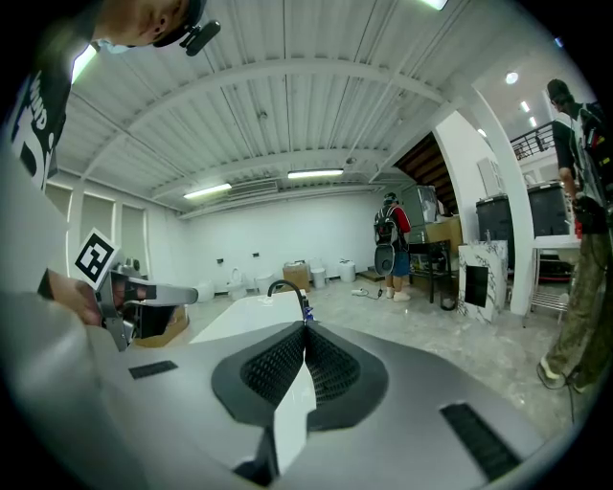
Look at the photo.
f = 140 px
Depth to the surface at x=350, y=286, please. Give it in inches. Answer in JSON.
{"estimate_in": 130.5}
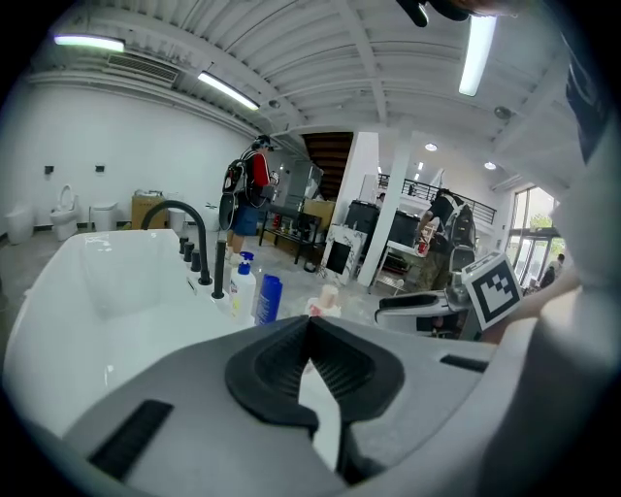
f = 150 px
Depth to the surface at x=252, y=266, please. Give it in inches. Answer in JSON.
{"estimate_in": 78.0}
